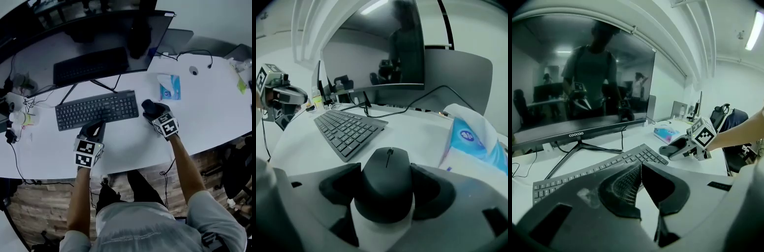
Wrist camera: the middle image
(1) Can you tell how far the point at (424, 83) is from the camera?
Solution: 14.9 cm
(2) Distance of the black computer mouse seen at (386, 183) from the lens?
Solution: 7.5 cm
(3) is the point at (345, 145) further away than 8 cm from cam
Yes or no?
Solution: yes
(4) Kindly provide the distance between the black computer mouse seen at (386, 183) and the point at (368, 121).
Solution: 16.0 cm
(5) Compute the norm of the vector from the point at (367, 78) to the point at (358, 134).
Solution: 20.0 cm
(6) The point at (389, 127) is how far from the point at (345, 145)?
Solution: 12.7 cm
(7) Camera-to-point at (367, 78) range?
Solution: 23.4 cm
